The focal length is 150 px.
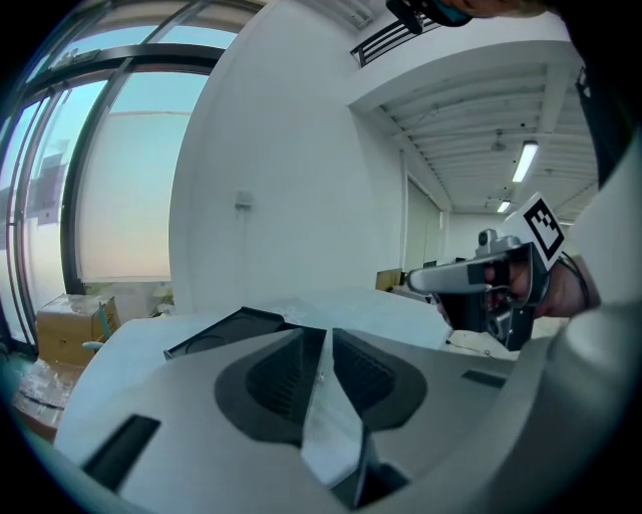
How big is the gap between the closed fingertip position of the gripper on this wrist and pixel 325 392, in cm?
22.5

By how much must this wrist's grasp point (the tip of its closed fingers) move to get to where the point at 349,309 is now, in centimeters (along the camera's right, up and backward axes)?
(10.8, -16.6, -48.7)

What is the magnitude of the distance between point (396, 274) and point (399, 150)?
1.768m

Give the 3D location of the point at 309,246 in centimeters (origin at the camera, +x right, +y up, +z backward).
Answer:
(-8.1, 6.7, -102.1)

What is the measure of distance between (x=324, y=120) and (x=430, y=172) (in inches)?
102.39

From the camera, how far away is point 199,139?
0.524 m

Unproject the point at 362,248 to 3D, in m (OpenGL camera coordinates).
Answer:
(0.385, 0.074, -1.383)

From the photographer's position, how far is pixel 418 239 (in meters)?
2.744

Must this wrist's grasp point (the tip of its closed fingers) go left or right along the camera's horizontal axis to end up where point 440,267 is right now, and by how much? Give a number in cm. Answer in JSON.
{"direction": "right", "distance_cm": 11.1}

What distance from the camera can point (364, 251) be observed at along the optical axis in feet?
4.610

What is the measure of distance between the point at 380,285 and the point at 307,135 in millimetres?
1602

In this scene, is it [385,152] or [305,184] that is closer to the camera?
[305,184]

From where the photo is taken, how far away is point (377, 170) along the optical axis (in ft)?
4.742

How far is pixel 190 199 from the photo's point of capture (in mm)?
565

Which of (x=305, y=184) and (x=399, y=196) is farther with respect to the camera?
(x=399, y=196)

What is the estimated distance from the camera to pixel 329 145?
1.029 meters

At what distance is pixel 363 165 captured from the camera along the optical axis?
1295mm

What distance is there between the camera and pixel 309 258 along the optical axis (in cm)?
103.0

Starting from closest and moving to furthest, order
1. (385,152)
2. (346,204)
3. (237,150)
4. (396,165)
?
(237,150)
(346,204)
(385,152)
(396,165)

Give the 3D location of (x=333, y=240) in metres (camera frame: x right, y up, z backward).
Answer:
(0.093, 0.122, -1.150)

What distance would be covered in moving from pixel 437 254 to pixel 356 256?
4.100m

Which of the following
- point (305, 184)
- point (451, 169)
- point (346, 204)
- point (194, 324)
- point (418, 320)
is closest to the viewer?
point (194, 324)

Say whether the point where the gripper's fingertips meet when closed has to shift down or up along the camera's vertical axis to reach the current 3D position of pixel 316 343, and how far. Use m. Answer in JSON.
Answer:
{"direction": "down", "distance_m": 0.149}

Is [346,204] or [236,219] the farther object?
[346,204]

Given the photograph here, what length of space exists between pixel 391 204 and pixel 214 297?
191.1 centimetres

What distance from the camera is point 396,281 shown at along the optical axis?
73.30 inches

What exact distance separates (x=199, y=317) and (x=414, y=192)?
10.943 feet
